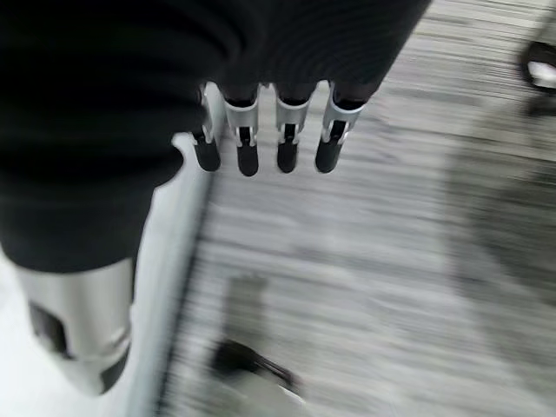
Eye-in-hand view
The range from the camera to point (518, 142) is 0.665 m.
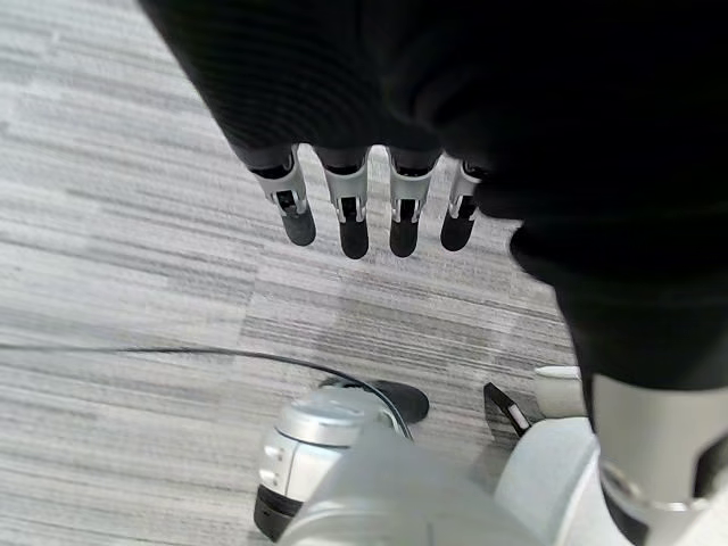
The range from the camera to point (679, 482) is 0.078 m.
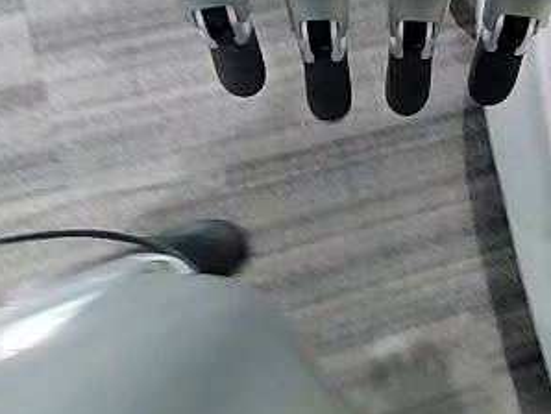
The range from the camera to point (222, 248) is 0.559 m.
